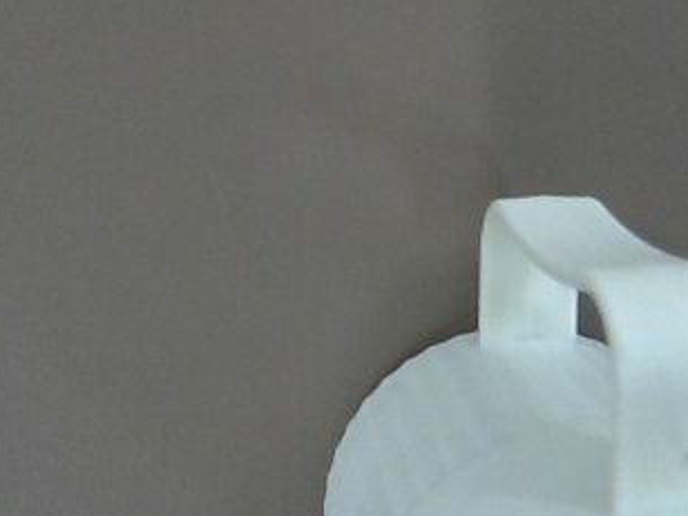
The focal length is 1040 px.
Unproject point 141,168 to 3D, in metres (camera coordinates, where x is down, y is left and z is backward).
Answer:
(-0.017, 0.039, -0.198)

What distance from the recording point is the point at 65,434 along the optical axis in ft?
0.684

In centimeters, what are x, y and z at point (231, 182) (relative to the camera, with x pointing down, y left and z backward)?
(-1.5, 2.2, -20.0)

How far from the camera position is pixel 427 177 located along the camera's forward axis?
0.204m

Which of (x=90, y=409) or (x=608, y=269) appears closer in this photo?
(x=608, y=269)

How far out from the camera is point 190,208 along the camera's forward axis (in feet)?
0.658

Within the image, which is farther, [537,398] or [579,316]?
[579,316]

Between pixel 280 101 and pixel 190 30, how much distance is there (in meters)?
0.022

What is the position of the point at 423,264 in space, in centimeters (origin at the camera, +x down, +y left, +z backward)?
(0.1, -1.6, -20.7)

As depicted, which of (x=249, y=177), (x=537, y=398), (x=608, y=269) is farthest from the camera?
(x=249, y=177)

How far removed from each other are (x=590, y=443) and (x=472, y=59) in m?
0.077

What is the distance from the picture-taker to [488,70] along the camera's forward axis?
0.200 metres

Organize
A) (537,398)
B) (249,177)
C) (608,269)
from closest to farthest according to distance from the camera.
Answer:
(608,269), (537,398), (249,177)

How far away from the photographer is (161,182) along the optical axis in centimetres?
19.9

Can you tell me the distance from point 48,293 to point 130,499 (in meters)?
0.045

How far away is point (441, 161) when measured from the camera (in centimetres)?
20.3

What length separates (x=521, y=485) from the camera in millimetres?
159

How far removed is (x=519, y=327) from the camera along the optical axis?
198mm

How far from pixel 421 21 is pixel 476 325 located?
6.2cm

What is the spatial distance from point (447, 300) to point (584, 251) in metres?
0.042

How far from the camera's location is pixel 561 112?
203 millimetres

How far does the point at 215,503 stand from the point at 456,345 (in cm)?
5.9

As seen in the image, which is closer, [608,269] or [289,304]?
[608,269]
